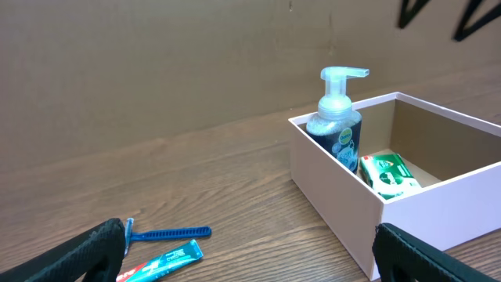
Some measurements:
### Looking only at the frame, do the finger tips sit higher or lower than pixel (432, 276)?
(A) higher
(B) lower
A

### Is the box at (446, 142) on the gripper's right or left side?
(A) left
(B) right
B

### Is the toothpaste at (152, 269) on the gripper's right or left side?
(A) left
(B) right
A

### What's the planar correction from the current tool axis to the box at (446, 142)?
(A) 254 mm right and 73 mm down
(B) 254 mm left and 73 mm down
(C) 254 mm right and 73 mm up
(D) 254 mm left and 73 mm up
A

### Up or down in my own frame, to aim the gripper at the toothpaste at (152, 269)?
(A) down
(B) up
A

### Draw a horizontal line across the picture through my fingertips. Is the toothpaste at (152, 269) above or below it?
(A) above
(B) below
B

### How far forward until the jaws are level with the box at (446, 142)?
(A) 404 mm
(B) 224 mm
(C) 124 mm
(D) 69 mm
B

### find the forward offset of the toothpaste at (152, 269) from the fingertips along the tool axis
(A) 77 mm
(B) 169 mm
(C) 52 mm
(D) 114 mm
D

